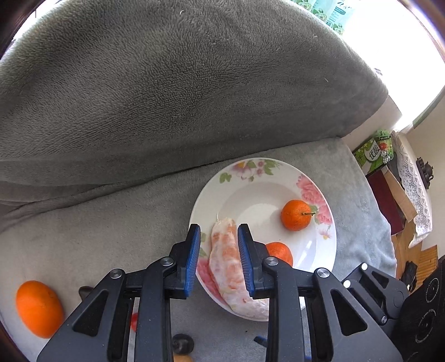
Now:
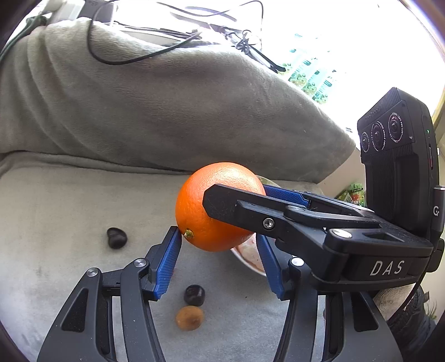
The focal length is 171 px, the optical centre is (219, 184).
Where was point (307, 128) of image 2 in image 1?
[330, 75]
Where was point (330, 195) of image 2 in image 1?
[355, 143]
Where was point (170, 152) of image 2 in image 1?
[111, 171]
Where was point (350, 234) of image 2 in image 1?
moved
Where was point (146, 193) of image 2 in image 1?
[107, 227]
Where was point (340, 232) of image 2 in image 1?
moved
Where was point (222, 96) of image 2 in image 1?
[122, 67]
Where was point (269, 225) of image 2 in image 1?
moved
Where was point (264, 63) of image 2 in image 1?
out of view
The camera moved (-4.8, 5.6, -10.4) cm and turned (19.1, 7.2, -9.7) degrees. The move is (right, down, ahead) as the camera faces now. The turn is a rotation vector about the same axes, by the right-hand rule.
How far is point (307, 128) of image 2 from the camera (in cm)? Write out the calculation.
Same point in image 1: (330, 75)
Lens distortion: too large to triangulate
Depth ≈ 27.0 cm
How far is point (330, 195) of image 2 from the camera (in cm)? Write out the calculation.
Same point in image 1: (355, 143)
Lens distortion: too large to triangulate
Depth ≈ 66.2 cm
